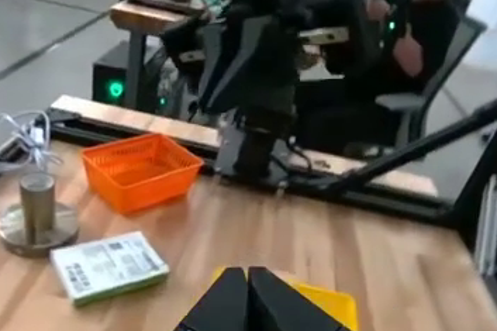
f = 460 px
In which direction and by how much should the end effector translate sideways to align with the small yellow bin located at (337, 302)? Right by 12.9 centimetres.
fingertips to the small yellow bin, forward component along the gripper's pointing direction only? Approx. 35.4 centimetres.
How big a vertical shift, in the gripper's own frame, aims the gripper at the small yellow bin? Down by 21.6 centimetres.
